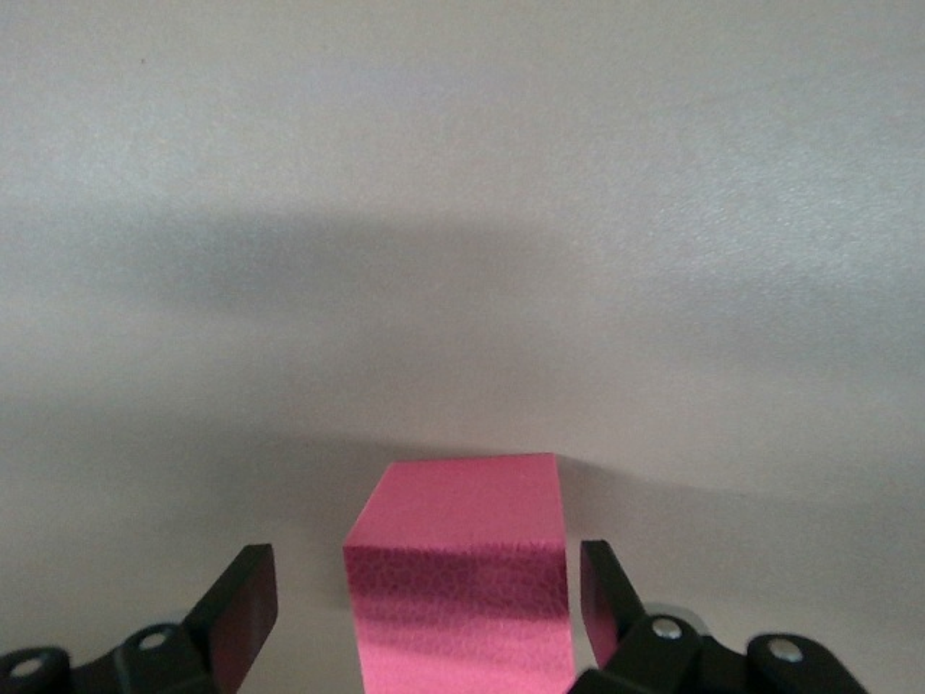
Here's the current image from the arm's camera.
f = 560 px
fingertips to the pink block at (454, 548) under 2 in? Yes
